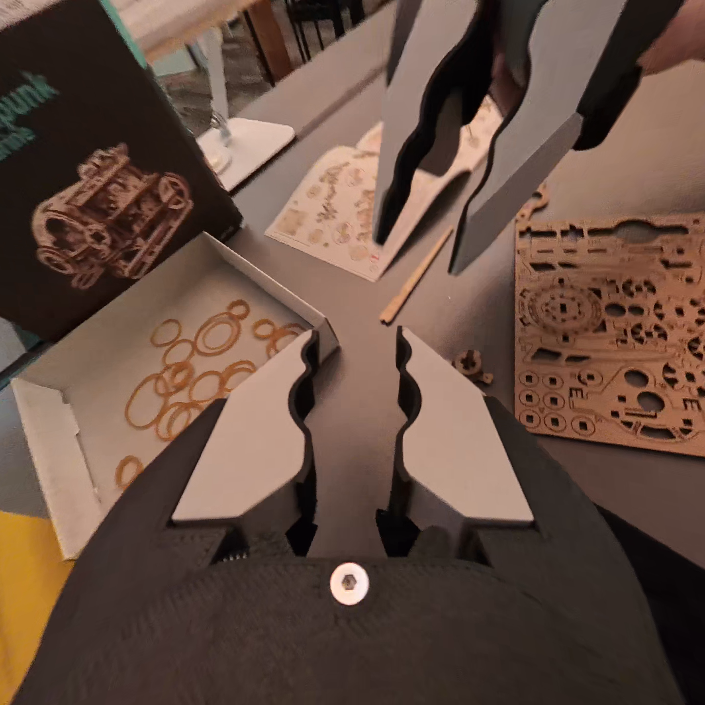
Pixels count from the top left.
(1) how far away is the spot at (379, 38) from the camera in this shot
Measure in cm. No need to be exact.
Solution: 53cm
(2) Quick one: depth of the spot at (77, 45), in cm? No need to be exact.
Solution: 20cm
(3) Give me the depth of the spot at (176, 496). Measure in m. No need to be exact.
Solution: 0.07m
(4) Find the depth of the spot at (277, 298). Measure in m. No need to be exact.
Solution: 0.27m
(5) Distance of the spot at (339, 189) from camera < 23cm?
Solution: no
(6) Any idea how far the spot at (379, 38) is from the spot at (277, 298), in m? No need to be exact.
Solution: 0.54m
